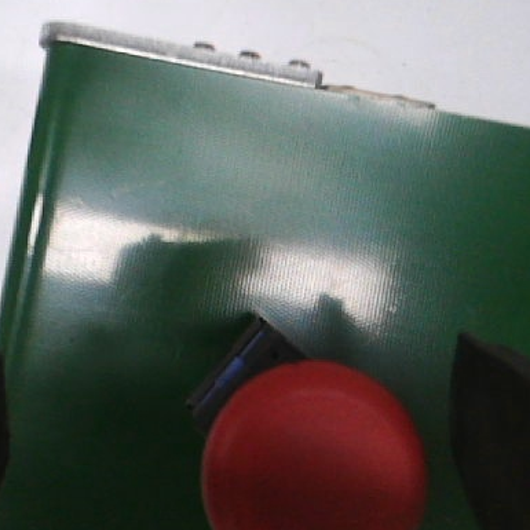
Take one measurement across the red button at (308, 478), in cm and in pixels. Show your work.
True size: about 3.7 cm
Edge pixels: (203, 472), (425, 485)
Size in pixels = sqrt((425 - 203)^2 + (485 - 472)^2) = 222 px
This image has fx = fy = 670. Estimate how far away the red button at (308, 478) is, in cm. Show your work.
Depth = focal length * true size / size in pixels = 670 * 3.7 / 222 = 11.2 cm
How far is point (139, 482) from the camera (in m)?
0.184
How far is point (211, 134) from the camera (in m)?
0.188
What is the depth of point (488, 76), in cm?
26.0
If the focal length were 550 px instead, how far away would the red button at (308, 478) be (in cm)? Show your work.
Depth = focal length * true size / size in pixels = 550 * 3.7 / 222 = 9.2 cm
